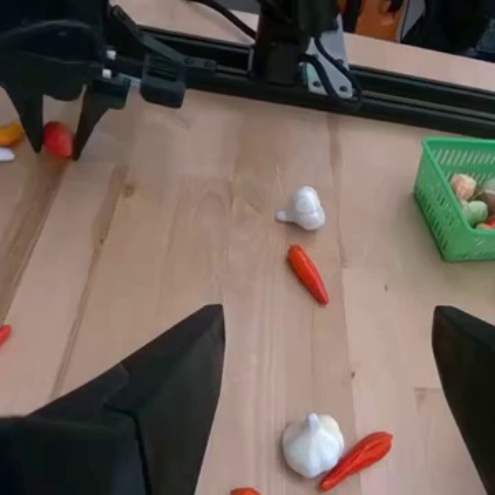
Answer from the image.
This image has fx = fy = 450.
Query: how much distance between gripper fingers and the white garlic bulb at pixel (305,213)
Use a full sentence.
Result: The white garlic bulb at pixel (305,213) lies roughly 0.266 m from the fingertips.
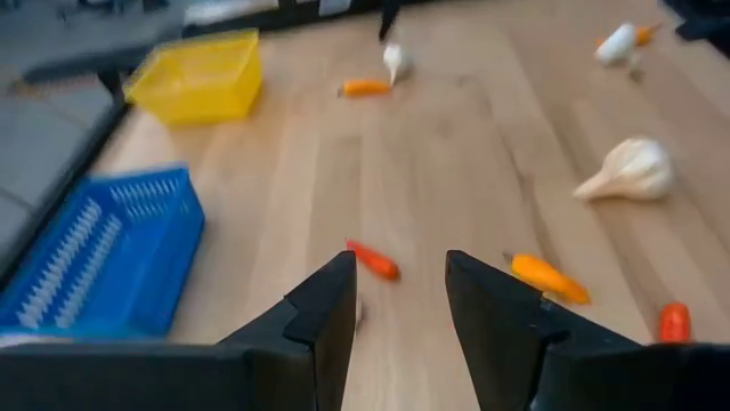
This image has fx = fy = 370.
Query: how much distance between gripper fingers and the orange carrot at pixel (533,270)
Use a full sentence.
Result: The orange carrot at pixel (533,270) lies roughly 0.184 m from the fingertips.
